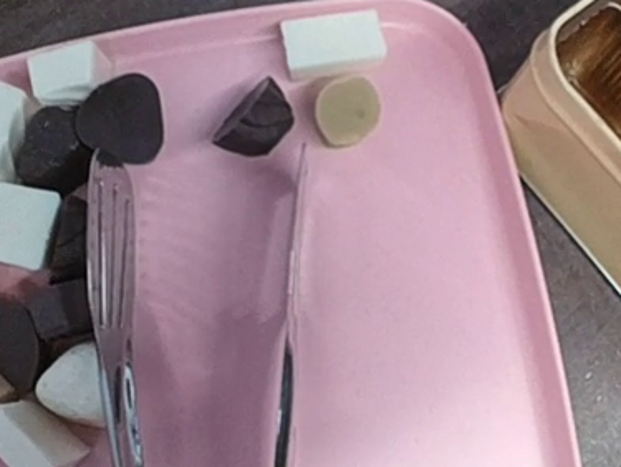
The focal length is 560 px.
1. For this image, determine the depth of point (553, 237). Tell me briefly.
The camera is 7.8 inches from point (553, 237).
2. What distance is point (428, 43) from the camera at? Tell me briefly.
Estimated at 8.2 inches.
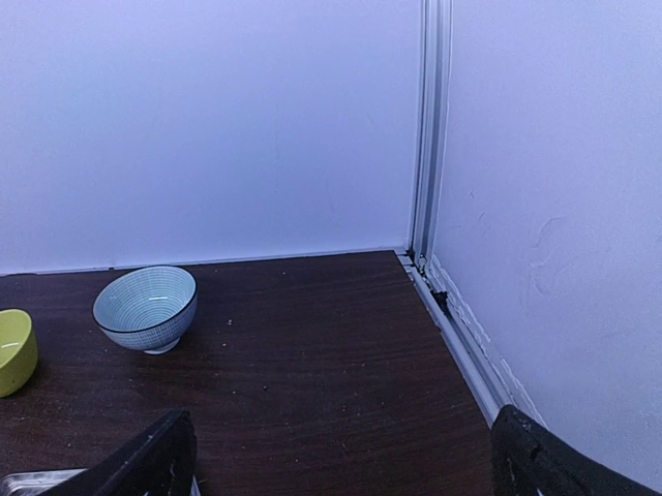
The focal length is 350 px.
3. For this image, determine the depth of point (514, 390). Tell me briefly.
The camera is 12.0 inches from point (514, 390).
4. What distance is point (218, 455) from the camera at? Tell me briefly.
Estimated at 8.8 inches.
